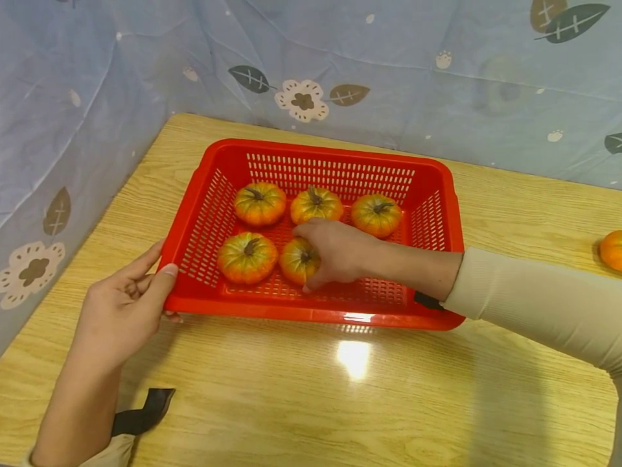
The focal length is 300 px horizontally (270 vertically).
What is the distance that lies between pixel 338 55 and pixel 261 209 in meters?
0.273

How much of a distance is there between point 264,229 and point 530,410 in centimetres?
45.2

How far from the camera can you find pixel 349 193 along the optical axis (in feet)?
1.612

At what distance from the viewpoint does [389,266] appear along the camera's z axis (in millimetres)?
287

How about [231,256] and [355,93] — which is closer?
[231,256]

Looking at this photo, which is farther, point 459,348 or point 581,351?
point 459,348

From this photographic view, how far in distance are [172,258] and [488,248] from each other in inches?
17.94

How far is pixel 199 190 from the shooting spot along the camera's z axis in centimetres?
40.3

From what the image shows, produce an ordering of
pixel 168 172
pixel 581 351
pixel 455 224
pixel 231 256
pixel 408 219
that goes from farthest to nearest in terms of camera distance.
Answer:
pixel 168 172
pixel 408 219
pixel 231 256
pixel 455 224
pixel 581 351

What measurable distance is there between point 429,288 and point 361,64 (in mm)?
377

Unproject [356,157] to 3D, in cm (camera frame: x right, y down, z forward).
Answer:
(6.7, -12.3, 43.8)

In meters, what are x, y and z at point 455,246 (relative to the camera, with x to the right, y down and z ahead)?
(0.178, 0.018, 0.355)

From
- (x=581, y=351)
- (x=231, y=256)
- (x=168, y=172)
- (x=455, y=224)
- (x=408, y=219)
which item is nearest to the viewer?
(x=581, y=351)

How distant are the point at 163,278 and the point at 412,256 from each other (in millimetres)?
256

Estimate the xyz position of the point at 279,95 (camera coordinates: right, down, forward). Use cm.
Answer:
(-5.2, -26.0, 52.6)

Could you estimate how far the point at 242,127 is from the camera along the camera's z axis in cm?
60.4

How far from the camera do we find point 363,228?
1.445 feet

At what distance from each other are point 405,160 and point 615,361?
0.332 m

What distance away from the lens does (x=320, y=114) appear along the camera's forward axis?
0.542 metres

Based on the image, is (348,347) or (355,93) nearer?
(348,347)

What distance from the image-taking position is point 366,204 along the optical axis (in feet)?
1.479

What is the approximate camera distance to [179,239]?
1.217 ft

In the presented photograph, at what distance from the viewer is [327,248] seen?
33.2cm
